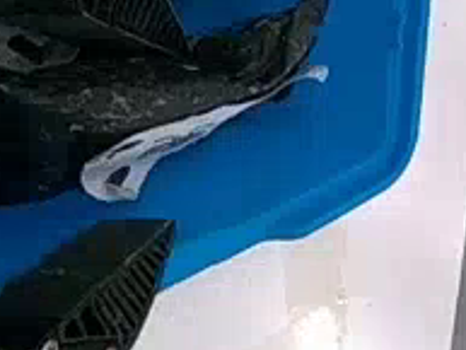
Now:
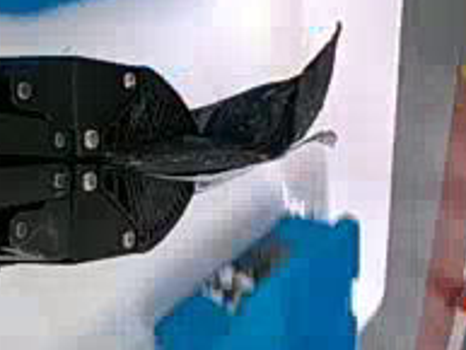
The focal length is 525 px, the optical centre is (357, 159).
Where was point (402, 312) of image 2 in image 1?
out of view
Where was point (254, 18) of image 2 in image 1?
[277, 286]
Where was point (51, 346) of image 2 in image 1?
out of view
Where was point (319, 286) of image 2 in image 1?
out of view
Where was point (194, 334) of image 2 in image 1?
out of view
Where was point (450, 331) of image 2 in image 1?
out of view
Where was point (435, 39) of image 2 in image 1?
out of view
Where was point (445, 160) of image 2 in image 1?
out of view
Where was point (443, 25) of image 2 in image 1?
out of view
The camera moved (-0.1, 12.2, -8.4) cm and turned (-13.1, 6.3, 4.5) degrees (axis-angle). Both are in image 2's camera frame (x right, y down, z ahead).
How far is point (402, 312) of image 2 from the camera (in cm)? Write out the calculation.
In image 1: out of view, so can't triangulate
Depth ≈ 403.0 cm
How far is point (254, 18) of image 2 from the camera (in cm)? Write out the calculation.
In image 1: (277, 286)
Lens distortion: small
With the camera's turn undone = (277, 286) rotated by (13.1, -6.3, -4.5) degrees = (225, 173)
Disparity in y = 173 - 18 = 155 px
Pixels from centre = 173 - 159 = 14 px
Depth = (focal length * move down - pixels from centre * move ahead) / disparity = (525 * 12.2 - 14 * (-8.4)) / 155 = (6405 - (-117.6)) / 155 = 6522.6 / 155 = 42.1 cm
